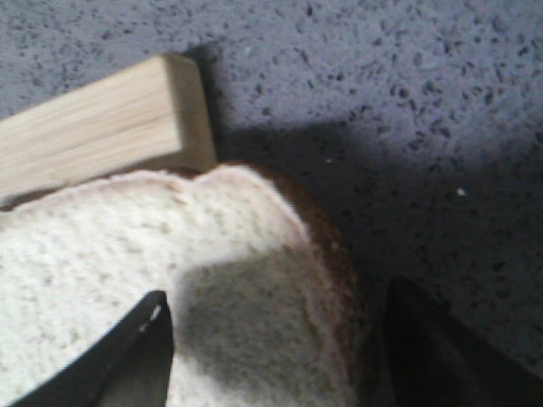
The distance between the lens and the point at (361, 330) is 5in.
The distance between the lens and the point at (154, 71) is 6in.
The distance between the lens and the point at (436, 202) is 5in.
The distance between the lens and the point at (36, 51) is 8in.
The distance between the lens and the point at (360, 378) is 4in.
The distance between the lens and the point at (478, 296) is 5in.
